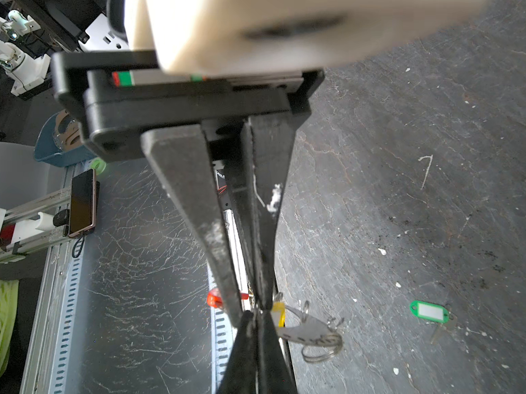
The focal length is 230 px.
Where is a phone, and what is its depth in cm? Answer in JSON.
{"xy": [83, 182], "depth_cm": 61.7}
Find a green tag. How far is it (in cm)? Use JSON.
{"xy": [427, 311], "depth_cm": 34.4}
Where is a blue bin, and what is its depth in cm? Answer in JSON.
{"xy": [49, 154], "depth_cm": 69.5}
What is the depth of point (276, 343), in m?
0.07
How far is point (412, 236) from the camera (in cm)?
38.6
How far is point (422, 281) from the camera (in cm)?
36.1
